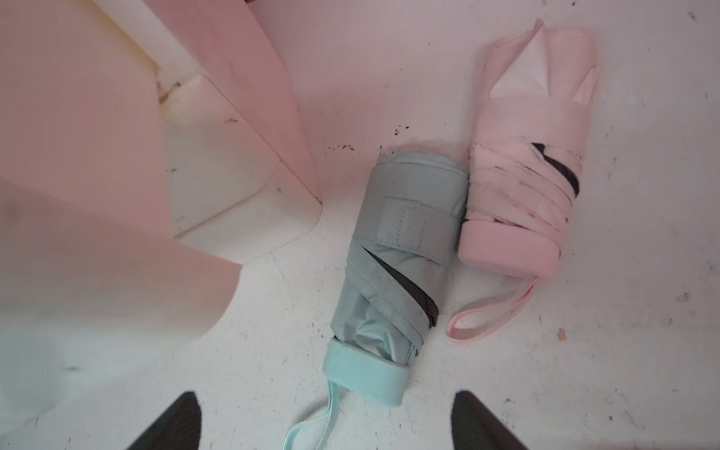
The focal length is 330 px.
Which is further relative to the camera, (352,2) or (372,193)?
(352,2)

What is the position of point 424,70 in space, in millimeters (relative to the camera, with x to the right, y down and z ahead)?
(57, -132, 304)

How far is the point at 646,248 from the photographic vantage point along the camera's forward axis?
21.5 centimetres

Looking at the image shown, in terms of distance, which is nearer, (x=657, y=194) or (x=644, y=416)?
(x=644, y=416)

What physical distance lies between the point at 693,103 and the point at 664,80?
0.023 m

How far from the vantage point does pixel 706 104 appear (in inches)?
9.14

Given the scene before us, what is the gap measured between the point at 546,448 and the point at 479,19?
309 mm

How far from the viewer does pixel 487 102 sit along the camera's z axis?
0.767 ft

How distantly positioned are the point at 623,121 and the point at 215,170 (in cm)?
27.3

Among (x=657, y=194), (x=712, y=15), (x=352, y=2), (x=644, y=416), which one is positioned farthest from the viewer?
(x=352, y=2)

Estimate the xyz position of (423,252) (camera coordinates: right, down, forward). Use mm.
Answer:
(39, 16, 216)

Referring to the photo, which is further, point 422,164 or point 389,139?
point 389,139

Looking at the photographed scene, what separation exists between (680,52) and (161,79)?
331 millimetres

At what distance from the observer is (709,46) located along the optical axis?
243mm

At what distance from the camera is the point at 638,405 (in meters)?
0.192

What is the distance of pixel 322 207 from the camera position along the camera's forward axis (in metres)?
0.287

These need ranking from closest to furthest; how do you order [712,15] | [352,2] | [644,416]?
[644,416], [712,15], [352,2]

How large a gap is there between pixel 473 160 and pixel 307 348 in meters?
0.176

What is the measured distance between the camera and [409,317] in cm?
20.9

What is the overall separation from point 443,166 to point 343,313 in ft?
0.382

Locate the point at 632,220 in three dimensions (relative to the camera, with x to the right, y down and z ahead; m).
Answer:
(0.168, -0.003, 0.222)

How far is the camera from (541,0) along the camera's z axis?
293 millimetres

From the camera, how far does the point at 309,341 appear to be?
25.3cm
